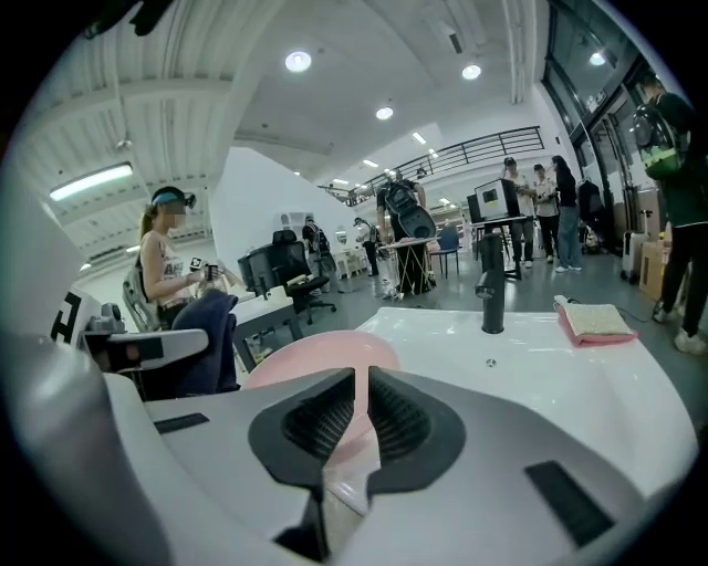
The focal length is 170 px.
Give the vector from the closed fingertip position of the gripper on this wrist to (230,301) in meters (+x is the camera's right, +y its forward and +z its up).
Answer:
(-0.148, 0.067, 0.034)

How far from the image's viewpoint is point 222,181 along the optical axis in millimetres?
2035

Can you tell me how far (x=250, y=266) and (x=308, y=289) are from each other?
1.051m

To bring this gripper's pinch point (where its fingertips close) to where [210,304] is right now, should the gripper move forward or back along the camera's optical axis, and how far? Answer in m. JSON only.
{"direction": "forward", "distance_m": 0.050}

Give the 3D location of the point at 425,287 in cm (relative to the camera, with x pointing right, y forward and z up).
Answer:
(84.1, 202.8, -3.0)

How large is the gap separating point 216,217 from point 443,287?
3.437 metres

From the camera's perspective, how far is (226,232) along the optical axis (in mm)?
2125

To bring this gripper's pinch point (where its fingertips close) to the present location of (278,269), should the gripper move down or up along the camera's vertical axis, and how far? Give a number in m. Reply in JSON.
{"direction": "up", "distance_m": 0.245}

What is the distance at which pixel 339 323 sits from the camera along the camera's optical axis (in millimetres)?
1744

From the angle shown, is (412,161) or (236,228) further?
(412,161)

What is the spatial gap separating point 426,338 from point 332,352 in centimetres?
20.1

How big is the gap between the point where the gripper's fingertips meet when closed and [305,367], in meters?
0.248

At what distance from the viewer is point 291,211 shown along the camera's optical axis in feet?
10.718

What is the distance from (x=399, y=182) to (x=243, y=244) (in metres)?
2.469

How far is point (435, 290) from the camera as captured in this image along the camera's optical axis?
6.779 ft

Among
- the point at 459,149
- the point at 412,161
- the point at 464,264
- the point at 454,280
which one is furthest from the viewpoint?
the point at 412,161

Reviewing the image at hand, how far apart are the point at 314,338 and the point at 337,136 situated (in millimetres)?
6263

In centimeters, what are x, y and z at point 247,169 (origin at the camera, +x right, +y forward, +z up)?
(-206.5, 240.2, 215.5)

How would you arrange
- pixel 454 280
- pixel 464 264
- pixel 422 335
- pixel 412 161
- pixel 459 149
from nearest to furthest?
pixel 422 335 → pixel 454 280 → pixel 464 264 → pixel 459 149 → pixel 412 161

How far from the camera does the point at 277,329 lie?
1556mm

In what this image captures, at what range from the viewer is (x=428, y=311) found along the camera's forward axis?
1.397 feet

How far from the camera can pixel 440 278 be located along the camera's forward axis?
8.178 feet

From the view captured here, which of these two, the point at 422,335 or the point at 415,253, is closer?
the point at 422,335

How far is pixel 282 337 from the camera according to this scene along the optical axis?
53.55 inches

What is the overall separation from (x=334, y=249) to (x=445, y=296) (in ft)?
10.331

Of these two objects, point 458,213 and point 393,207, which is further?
point 458,213

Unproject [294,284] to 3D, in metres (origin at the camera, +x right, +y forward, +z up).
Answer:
(-0.763, 1.931, 0.011)
